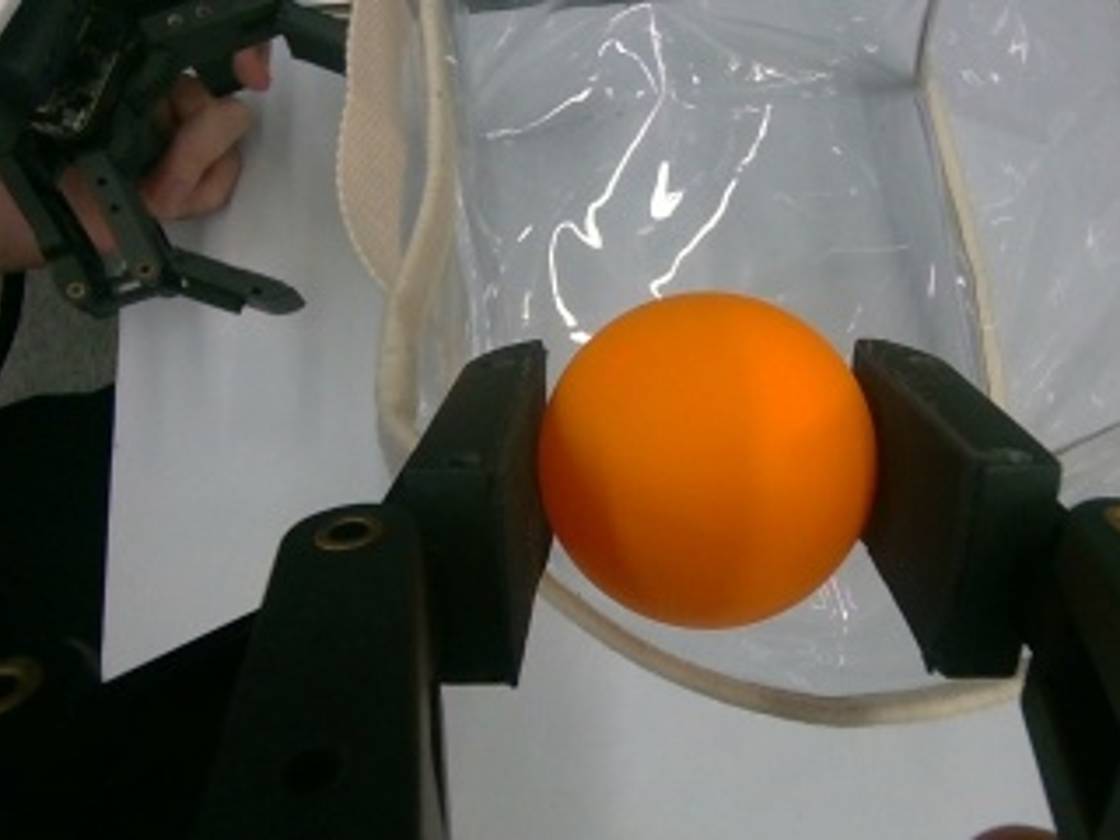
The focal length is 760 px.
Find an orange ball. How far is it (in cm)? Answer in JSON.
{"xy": [705, 435], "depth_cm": 8.9}
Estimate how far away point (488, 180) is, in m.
0.36
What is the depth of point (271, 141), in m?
0.37
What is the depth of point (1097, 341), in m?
0.34
